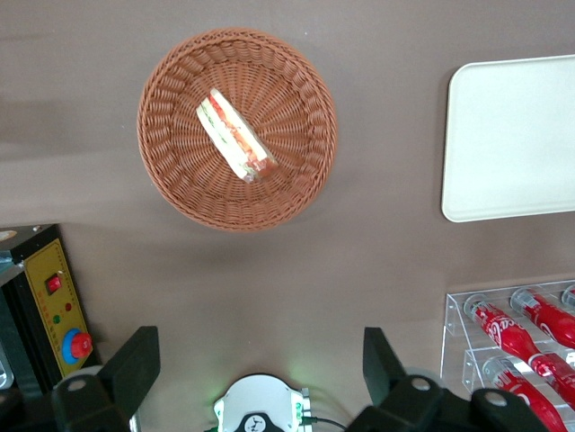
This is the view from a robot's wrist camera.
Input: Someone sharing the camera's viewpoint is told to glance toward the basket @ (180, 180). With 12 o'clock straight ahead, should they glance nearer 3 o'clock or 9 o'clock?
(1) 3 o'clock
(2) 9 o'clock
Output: 2
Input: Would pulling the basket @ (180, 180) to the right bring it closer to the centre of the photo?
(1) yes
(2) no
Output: 1
